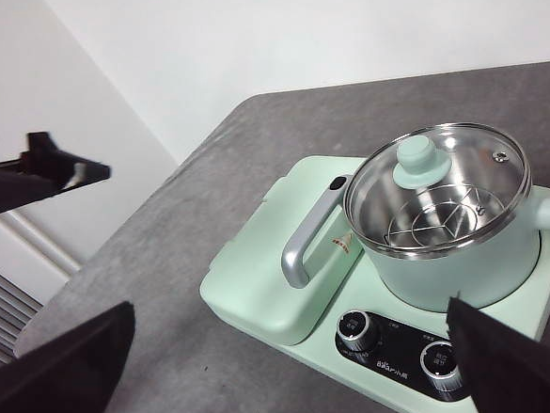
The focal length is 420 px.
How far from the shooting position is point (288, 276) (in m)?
0.432

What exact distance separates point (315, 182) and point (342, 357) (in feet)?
0.767

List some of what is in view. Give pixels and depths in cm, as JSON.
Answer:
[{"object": "pot", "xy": [433, 279], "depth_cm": 34.3}, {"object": "lid", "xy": [437, 177], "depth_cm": 34.3}]

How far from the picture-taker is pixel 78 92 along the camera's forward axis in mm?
1478

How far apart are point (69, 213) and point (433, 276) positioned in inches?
57.15

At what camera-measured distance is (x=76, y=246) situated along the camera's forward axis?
155.2 cm

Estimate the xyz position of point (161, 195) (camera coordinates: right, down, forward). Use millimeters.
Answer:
(-257, -25, 971)

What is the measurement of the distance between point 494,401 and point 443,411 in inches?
10.29

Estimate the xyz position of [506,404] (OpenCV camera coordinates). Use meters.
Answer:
(0.051, 0.044, 0.092)

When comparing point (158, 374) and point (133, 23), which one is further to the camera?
point (133, 23)

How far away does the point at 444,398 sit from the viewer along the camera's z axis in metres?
0.323

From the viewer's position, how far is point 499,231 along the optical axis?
1.023 ft

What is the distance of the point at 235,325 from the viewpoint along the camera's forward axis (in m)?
0.506

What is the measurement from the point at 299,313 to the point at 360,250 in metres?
0.102

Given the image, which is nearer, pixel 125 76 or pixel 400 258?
pixel 400 258

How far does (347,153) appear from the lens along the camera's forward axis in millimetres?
725

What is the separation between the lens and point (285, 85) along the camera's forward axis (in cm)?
103.1
